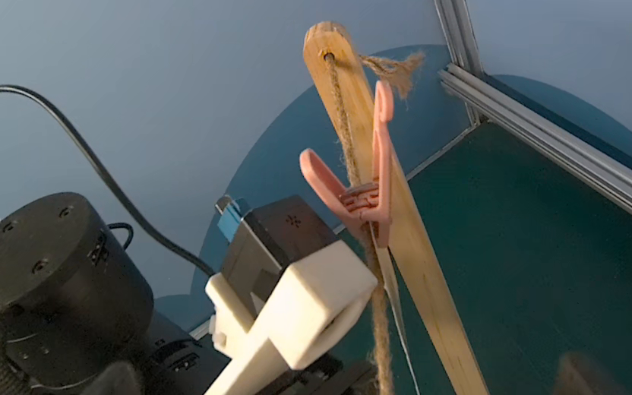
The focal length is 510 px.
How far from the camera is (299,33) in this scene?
66.3 centimetres

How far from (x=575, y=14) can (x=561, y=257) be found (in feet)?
0.88

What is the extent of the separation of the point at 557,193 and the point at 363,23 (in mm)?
339

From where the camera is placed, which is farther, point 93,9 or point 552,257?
point 552,257

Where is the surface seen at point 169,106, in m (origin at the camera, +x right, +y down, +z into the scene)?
(-0.186, -0.112, 0.647)

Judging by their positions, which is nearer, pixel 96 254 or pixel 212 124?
pixel 96 254

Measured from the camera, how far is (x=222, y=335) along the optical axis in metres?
0.23

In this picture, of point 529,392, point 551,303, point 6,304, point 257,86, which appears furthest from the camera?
point 257,86

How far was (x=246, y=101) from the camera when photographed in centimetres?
68.4

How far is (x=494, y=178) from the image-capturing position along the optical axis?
0.74 metres

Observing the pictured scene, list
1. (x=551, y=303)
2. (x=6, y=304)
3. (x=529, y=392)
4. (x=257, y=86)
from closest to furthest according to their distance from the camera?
(x=6, y=304)
(x=529, y=392)
(x=551, y=303)
(x=257, y=86)

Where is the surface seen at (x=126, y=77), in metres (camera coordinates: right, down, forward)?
(-0.227, -0.139, 0.608)

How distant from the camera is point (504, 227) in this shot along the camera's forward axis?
0.68 metres

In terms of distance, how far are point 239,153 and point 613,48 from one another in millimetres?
477

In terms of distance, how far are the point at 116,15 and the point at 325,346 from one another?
0.51 metres

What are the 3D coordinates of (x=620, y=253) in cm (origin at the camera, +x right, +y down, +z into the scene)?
(35.2, 5.6, 59.4)

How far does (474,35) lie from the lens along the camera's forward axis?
0.73 m

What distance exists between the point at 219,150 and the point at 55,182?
203 millimetres

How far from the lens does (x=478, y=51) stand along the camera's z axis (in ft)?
2.43

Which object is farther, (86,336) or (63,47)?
(63,47)

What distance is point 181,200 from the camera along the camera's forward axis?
0.72 metres

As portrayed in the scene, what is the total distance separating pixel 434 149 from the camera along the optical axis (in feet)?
2.75

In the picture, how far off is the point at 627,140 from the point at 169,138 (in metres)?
0.56
